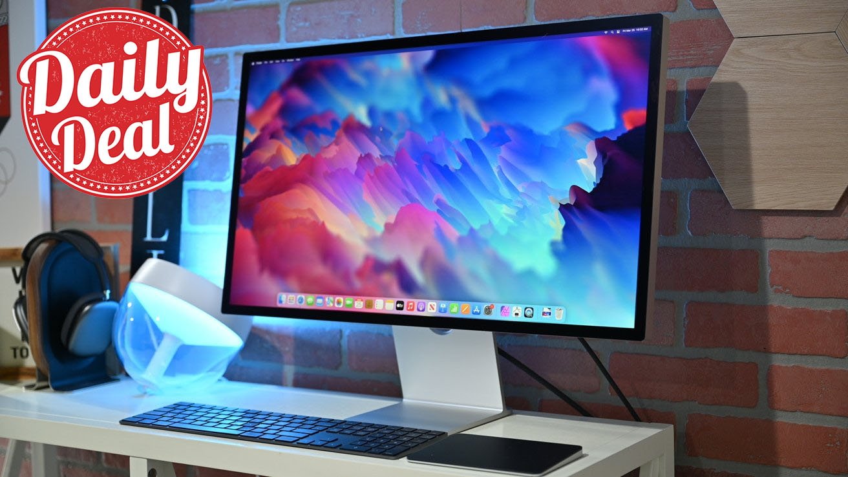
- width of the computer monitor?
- roughly 0.56 metres
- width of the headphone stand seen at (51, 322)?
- roughly 0.12 metres
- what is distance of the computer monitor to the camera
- roughly 1.74 metres
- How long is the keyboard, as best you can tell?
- roughly 0.39 metres
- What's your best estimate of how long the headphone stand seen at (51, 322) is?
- roughly 0.22 metres
